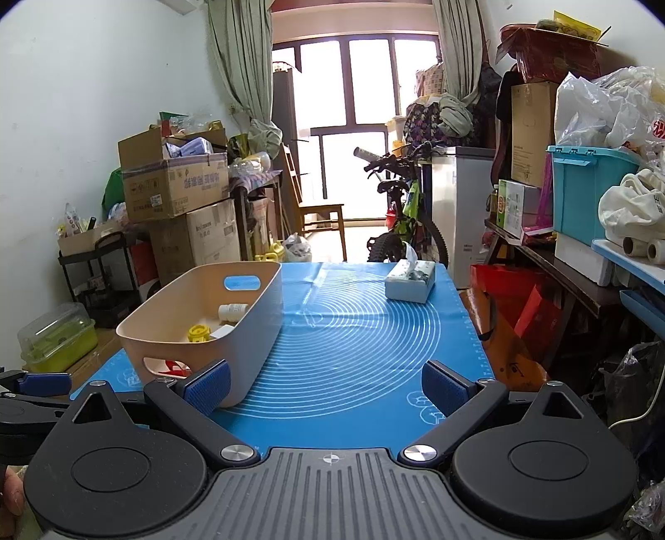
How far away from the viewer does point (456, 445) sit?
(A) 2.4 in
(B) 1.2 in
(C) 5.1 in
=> (A) 2.4 in
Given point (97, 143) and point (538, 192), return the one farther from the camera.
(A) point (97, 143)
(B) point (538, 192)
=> (A) point (97, 143)
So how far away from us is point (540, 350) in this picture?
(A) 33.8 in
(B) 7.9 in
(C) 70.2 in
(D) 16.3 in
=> (A) 33.8 in
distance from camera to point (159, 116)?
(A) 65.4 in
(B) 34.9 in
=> (A) 65.4 in
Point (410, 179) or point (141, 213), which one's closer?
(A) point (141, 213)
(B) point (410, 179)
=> (A) point (141, 213)
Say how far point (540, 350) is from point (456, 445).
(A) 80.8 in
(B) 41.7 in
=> (B) 41.7 in
